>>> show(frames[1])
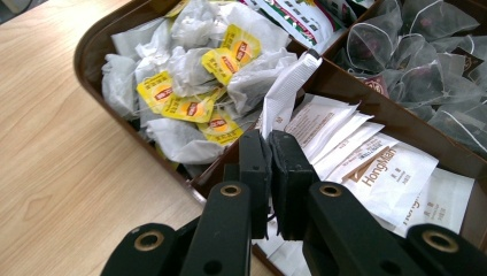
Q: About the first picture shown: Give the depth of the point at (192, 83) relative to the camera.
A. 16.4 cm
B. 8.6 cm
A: A
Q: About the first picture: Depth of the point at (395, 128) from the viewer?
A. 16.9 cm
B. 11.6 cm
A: A
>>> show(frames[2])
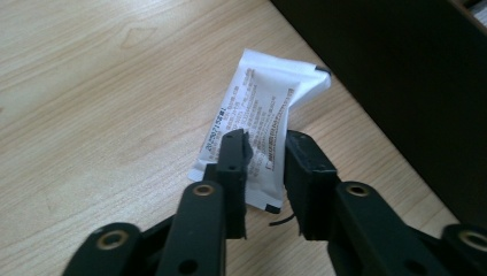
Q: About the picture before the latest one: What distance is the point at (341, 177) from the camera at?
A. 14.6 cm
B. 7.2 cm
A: A
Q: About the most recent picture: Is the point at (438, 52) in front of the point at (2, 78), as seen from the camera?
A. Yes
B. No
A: A
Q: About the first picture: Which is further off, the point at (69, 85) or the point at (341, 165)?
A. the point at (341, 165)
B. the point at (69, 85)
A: B
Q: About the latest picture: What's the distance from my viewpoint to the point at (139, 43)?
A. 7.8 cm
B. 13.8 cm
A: B
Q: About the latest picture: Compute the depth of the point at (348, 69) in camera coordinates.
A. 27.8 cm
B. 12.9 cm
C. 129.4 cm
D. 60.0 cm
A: B
